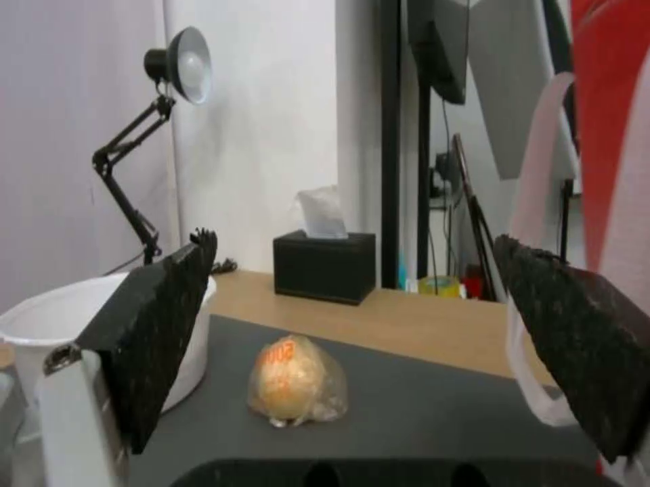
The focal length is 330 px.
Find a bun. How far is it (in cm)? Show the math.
Location: (296, 383)
Edge pixels: (248, 383), (345, 377)
Span in the image = √((345 − 248)² + (383 − 377)²) = 97 px
Actual span ≈ 11.1 cm
Depth = focal length × actual span ÷ span in the image = 330 × 11.1 ÷ 97 = 37.8 cm
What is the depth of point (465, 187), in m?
2.515
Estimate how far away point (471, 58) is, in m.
1.688
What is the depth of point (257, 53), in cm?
84.6
